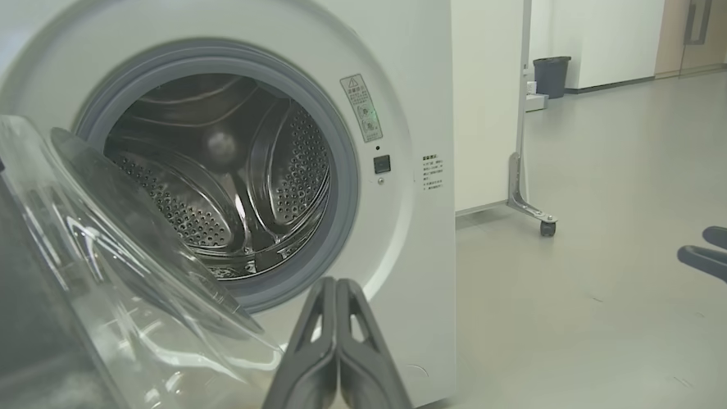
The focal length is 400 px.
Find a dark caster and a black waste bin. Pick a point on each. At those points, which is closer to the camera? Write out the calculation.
Dark caster: at (546, 227), depth ≈ 123.1 cm
Black waste bin: at (551, 76), depth ≈ 292.7 cm
Comparison: 123.1 < 292.7
Closer: dark caster
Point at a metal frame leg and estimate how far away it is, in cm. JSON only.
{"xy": [515, 180], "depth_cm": 130.8}
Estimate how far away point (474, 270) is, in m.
1.129
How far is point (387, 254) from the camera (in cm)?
56.2
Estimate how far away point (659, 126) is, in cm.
214.7
